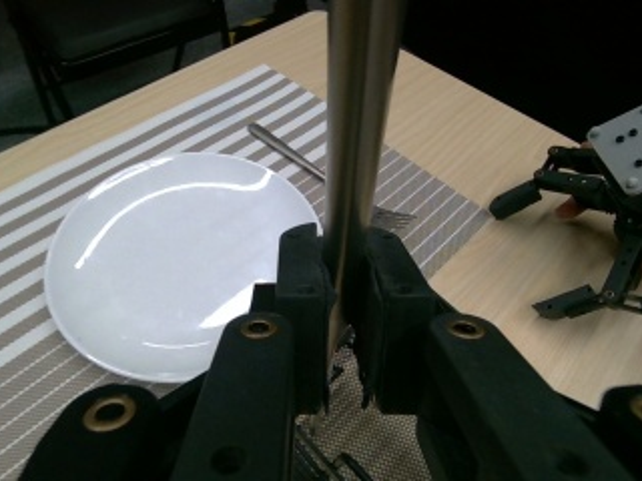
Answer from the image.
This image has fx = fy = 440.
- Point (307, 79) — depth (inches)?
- 19.1in.
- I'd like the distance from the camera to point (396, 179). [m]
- 0.405m.
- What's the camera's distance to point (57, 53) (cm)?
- 83.8cm.
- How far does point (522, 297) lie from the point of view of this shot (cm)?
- 34.3cm.
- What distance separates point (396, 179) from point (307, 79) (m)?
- 0.169m.
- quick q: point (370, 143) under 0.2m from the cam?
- Yes.
